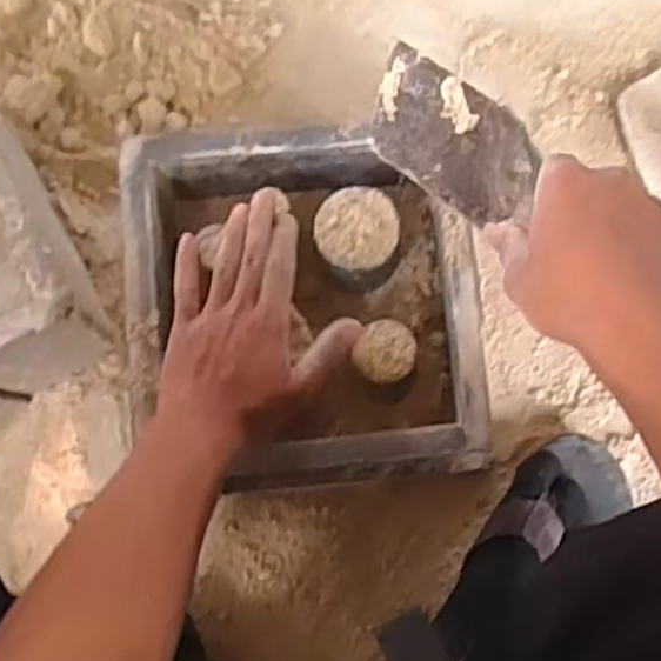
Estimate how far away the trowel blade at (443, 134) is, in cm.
47.5
